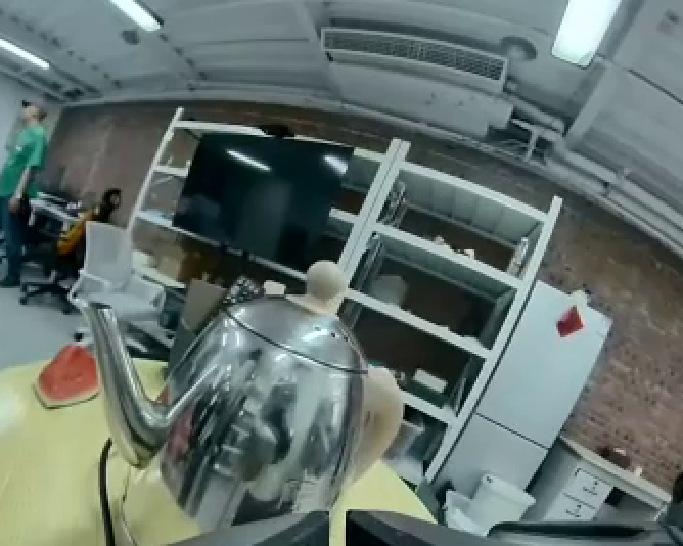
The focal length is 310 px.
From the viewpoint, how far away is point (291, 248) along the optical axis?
66.61 inches

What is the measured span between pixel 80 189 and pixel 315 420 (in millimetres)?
5340

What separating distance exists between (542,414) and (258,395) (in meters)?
1.900

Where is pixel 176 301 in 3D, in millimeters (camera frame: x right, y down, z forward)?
(-1365, 189, 2397)

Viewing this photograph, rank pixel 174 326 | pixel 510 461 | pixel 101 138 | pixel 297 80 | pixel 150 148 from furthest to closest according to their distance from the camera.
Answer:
pixel 101 138
pixel 150 148
pixel 297 80
pixel 174 326
pixel 510 461

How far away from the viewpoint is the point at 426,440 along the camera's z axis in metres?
1.842

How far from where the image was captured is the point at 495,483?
1.319 meters

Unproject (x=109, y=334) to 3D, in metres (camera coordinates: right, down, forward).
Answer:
(-0.108, 0.023, 0.122)

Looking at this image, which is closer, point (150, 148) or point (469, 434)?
point (469, 434)

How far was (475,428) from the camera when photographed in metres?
1.526

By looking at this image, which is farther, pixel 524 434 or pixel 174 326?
pixel 174 326

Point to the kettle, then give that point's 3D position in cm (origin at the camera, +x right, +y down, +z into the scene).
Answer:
(262, 422), at (-3.9, 7.1, 13.5)

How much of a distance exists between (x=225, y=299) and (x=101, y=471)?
0.319 m

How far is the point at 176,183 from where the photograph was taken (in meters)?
2.995

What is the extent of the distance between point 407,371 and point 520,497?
121.0cm

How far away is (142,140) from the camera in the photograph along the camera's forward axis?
353.4cm

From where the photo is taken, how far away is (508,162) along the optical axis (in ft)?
7.930

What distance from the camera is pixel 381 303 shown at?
1794 mm
